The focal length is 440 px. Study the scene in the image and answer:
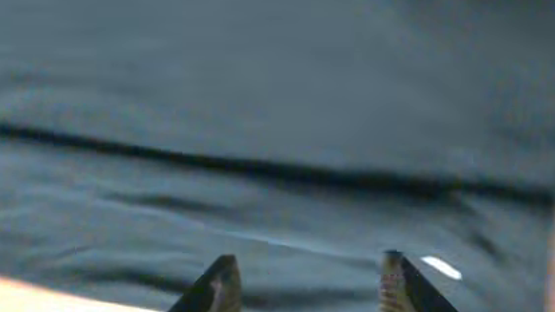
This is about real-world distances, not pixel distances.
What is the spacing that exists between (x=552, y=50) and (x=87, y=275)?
0.26 meters

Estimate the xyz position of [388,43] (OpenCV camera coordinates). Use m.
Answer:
(0.048, -0.048, 0.181)

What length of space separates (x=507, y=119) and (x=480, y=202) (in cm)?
3.9

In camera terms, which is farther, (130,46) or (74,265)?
(74,265)

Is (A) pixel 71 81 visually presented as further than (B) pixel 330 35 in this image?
Yes

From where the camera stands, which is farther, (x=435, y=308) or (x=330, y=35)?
(x=330, y=35)

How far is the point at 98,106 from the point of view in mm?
227

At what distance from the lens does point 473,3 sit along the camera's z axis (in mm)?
168

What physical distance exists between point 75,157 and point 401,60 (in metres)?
0.18

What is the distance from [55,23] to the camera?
0.22 m

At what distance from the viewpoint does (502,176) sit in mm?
186

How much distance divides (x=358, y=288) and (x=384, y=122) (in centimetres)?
8.6

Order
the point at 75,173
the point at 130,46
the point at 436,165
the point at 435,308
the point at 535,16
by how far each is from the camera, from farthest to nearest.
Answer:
the point at 75,173 → the point at 130,46 → the point at 436,165 → the point at 535,16 → the point at 435,308

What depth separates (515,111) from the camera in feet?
0.58

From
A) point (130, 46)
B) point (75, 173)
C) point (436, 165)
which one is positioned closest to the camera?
point (436, 165)

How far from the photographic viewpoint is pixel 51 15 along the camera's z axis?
217mm

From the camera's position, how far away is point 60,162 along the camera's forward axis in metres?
0.24

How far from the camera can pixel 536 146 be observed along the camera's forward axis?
178mm

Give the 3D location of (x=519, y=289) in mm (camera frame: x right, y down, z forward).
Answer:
(113, 62, 198)

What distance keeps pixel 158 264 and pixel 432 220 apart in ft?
0.48

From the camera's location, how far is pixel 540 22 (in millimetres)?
164

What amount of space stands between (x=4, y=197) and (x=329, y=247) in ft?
0.62

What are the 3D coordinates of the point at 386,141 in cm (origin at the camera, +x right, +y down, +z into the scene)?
(5.0, -0.7, 19.4)
